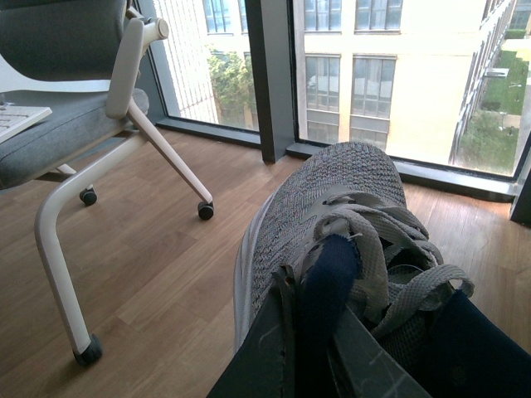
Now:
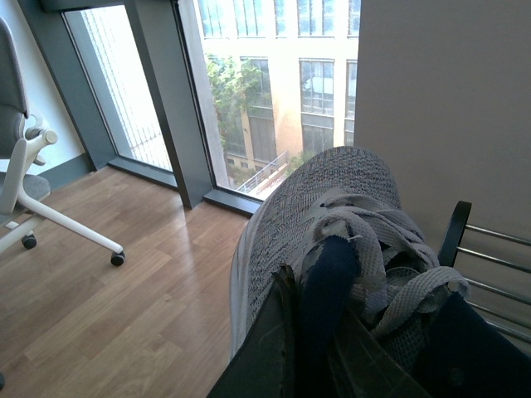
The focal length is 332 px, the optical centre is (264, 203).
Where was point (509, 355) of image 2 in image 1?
on the gripper
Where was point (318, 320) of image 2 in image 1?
on the gripper
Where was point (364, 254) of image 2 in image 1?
on the gripper
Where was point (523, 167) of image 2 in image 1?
out of view
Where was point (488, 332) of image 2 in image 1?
on the gripper
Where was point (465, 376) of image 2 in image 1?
on the gripper
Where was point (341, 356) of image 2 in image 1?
on the gripper
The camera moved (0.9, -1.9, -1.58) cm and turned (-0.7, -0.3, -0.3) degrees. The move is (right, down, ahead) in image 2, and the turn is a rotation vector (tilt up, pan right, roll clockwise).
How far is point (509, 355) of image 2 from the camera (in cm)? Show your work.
In image 1: it moves with the camera, so can't triangulate
Depth ≈ 7.9 cm
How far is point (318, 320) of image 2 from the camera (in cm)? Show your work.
In image 1: it moves with the camera, so can't triangulate
Depth ≈ 7.2 cm
